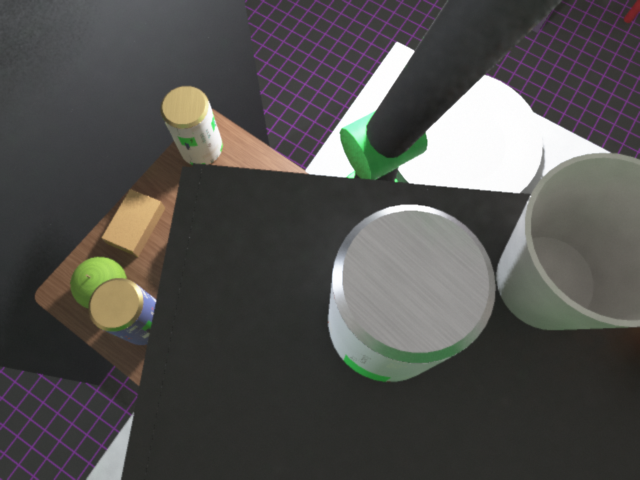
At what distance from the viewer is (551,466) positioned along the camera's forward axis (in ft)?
1.07

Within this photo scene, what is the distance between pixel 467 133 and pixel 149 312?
0.55 meters

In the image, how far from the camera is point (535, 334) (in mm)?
351

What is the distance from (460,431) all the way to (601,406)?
8.8cm

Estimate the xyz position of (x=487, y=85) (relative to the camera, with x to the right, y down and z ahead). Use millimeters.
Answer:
(269, -248, 892)

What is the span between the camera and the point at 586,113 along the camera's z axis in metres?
1.78

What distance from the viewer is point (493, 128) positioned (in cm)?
88.2

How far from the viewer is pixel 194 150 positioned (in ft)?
2.65

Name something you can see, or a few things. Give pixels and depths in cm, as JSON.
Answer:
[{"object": "can", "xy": [192, 125], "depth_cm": 74.9}, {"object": "cup", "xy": [577, 247], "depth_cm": 36.3}]

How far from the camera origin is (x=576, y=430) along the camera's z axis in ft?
1.09

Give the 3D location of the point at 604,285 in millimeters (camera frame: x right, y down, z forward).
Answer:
(177, 28, 346)

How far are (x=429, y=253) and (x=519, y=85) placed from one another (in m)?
1.75

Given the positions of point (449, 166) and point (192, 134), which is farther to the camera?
point (449, 166)

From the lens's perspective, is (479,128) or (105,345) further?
(479,128)

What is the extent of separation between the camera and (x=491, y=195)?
15.03 inches

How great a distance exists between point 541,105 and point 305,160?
0.78 metres

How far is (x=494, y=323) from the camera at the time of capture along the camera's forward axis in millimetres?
353
